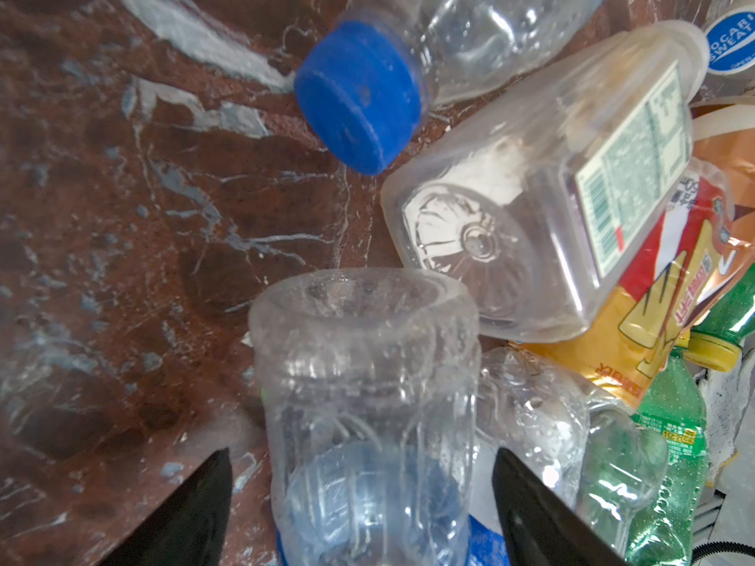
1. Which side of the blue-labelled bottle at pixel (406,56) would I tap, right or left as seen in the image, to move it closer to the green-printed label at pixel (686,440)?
Left
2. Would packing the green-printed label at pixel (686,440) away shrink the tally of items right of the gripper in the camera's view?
Yes
